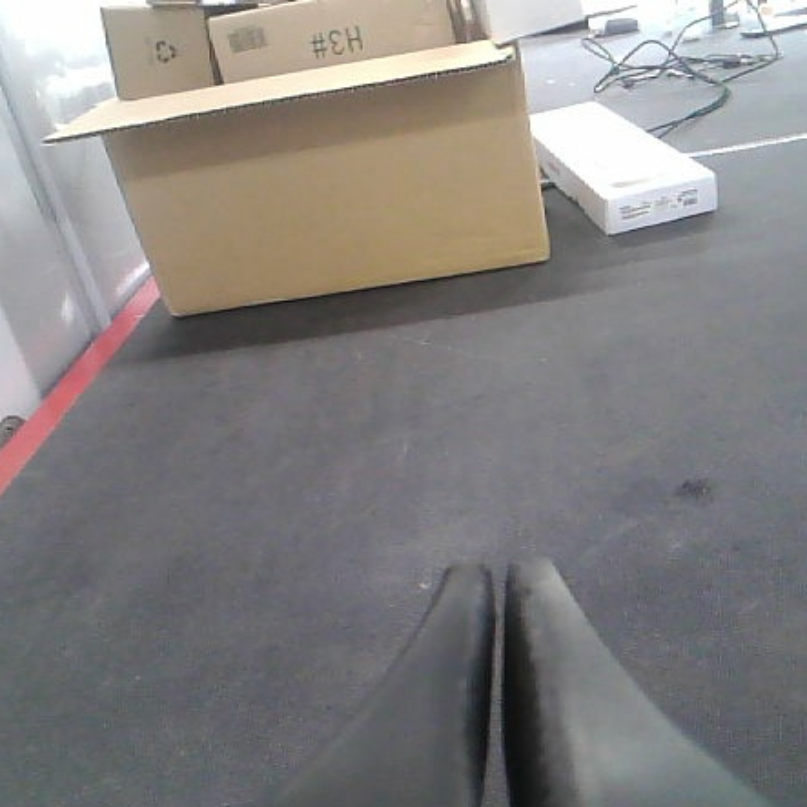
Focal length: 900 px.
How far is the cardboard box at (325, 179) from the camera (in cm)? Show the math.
Physical size ≈ 44.0 cm
Edges: (130, 210), (532, 148)
Size in the image = √((532 - 130)² + (210 - 148)²) = 407 px
Distance from the camera = focal length · physical size / size in the image = 900 · 44.0 / 407 = 97.3 cm
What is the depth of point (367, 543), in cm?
60.0
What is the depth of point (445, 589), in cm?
11.2
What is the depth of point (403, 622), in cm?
52.6
